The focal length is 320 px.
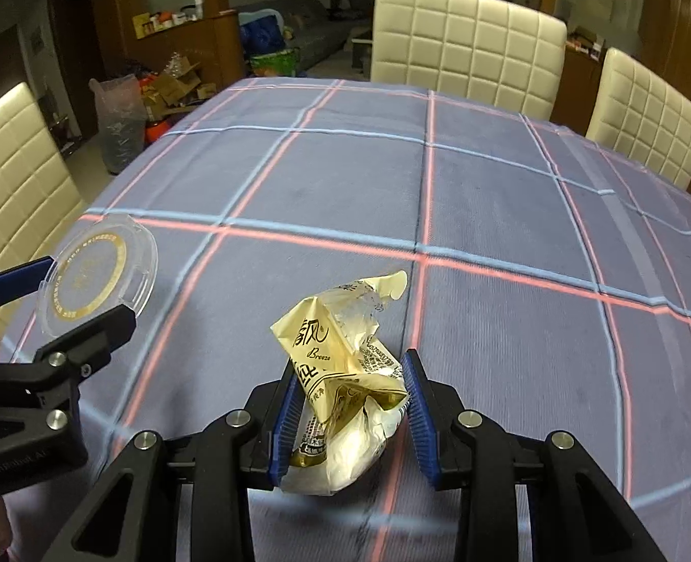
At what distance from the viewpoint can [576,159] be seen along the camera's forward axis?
0.328 metres

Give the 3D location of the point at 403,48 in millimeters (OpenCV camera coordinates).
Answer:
(110, -455, 488)

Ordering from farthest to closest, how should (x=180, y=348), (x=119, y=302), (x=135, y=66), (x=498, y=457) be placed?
(x=135, y=66)
(x=180, y=348)
(x=119, y=302)
(x=498, y=457)

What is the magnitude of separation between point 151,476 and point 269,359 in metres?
0.116

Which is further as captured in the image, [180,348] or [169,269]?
[169,269]

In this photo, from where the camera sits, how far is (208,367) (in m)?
0.162

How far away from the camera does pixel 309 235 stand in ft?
0.734

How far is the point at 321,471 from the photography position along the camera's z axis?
9.1 centimetres

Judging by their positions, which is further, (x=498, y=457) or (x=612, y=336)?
(x=612, y=336)

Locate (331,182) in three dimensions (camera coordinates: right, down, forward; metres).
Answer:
(-0.012, -0.085, 0.263)

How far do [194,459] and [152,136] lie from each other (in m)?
2.516

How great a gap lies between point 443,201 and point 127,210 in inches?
11.71

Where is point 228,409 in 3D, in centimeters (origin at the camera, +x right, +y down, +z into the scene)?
(-6.2, 6.7, 14.8)

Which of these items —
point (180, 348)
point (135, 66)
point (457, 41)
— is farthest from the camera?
point (135, 66)

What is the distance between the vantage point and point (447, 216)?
238 mm

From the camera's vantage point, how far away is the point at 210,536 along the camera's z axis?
0.130 ft

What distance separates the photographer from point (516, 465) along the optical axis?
6.0 centimetres

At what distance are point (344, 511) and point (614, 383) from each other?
0.189m

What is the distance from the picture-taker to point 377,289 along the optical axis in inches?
4.48

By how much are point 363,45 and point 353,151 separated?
10.209ft

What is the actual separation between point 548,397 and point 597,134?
65.8 cm

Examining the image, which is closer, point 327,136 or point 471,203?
point 471,203

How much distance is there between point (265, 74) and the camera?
2085 mm
